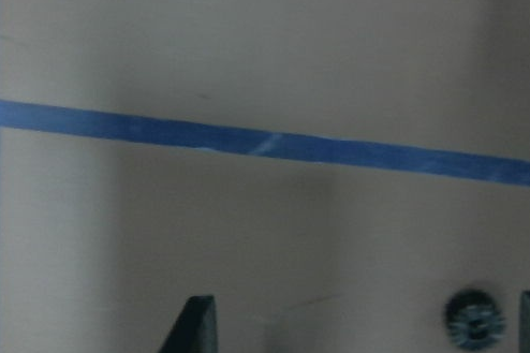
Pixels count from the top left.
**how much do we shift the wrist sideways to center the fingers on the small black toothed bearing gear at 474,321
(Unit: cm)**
4.7 cm right

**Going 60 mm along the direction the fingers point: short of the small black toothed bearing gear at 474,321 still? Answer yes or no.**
no

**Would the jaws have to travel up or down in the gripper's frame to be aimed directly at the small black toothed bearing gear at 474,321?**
down

